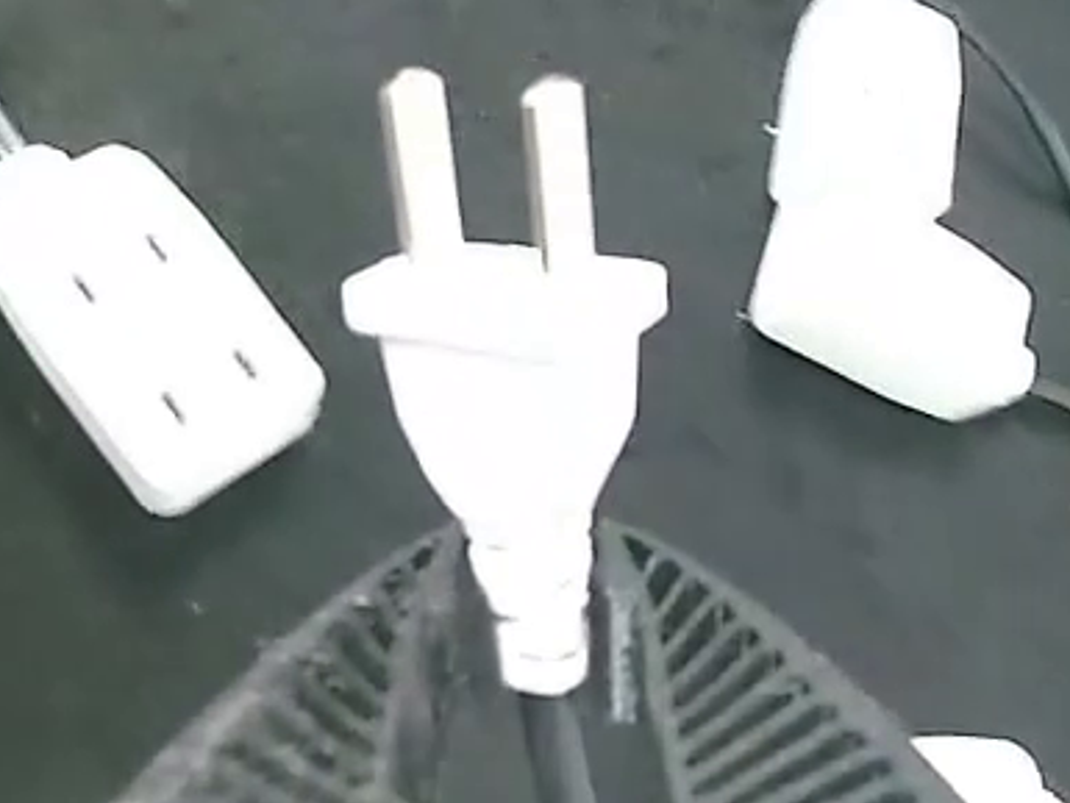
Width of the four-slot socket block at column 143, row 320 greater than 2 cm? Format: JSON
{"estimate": true}
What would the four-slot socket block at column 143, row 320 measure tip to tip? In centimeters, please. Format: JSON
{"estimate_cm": 5.9}
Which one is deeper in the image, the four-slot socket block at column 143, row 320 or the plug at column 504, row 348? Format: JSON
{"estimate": "four-slot socket block"}
